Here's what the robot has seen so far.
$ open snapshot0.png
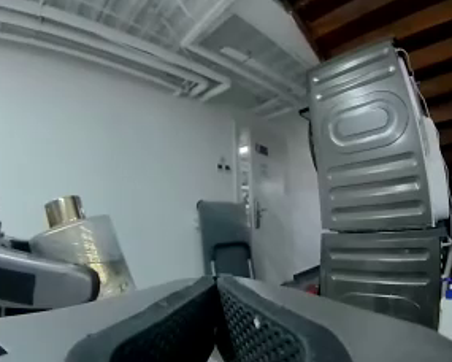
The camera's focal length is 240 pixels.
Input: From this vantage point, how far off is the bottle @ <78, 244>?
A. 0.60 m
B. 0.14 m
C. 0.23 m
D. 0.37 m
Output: B. 0.14 m
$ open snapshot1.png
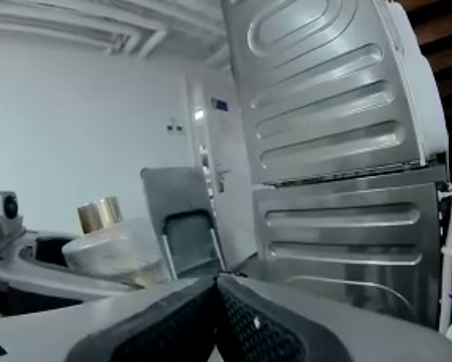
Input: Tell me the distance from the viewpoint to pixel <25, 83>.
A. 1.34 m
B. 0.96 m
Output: A. 1.34 m
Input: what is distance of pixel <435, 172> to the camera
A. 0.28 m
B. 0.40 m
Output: B. 0.40 m
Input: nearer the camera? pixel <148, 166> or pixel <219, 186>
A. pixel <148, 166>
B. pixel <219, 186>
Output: A. pixel <148, 166>
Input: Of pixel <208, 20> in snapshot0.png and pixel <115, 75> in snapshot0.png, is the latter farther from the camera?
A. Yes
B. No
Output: A. Yes
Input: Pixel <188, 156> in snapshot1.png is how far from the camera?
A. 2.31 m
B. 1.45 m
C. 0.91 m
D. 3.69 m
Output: A. 2.31 m
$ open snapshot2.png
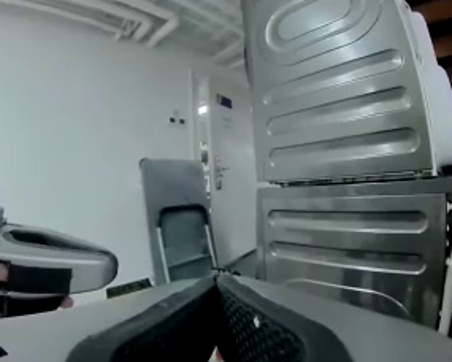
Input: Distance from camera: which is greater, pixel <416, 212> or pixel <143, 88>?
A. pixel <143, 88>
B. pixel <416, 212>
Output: A. pixel <143, 88>
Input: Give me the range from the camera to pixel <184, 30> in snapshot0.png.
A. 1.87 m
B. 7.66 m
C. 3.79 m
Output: A. 1.87 m
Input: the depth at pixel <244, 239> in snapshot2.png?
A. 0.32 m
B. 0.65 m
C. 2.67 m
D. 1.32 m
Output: C. 2.67 m
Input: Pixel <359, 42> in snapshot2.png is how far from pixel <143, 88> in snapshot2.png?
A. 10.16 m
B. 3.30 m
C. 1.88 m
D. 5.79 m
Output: C. 1.88 m
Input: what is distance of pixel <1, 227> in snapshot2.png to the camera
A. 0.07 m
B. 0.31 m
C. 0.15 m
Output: C. 0.15 m
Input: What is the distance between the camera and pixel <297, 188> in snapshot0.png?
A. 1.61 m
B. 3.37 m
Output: B. 3.37 m
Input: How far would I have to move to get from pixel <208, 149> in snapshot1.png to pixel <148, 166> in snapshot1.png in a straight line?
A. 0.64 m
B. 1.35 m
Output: A. 0.64 m
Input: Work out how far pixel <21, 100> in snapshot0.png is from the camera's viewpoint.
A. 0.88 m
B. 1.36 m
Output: B. 1.36 m
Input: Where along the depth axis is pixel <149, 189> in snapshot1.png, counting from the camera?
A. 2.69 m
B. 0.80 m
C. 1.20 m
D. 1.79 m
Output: D. 1.79 m
